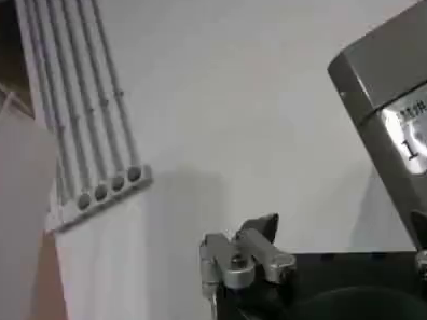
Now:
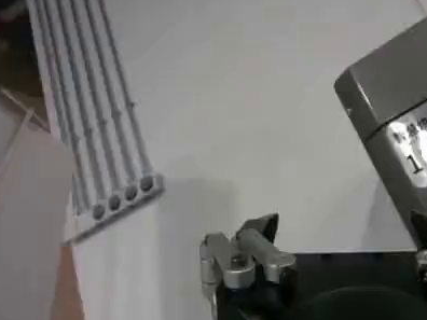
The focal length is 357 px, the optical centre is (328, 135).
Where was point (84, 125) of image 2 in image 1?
[70, 112]
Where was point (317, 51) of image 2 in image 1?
[311, 42]
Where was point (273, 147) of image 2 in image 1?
[264, 138]
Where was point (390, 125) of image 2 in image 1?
[385, 109]
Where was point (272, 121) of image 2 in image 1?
[264, 112]
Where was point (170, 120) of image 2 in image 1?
[160, 109]
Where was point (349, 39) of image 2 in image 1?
[344, 31]
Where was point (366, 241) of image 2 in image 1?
[356, 235]
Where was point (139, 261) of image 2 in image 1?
[125, 252]
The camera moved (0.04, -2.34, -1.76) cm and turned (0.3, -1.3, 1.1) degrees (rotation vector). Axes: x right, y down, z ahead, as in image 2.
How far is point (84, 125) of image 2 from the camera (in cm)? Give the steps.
Match in image 1: (70, 112)
Lens distortion: small
With the camera's turn undone = (70, 112) rotated by (-0.3, 1.3, -1.1) degrees = (82, 119)
Parallax in y = 119 - 125 = -6 px, too small to triangulate
Estimated depth: about 185.1 cm
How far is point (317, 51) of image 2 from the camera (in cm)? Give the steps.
Match in image 1: (311, 42)
Lens distortion: small
With the camera's turn undone = (311, 42) rotated by (-0.3, 1.3, -1.1) degrees = (317, 44)
Parallax in y = 44 - 51 = -7 px, too small to triangulate
Estimated depth: about 152.7 cm
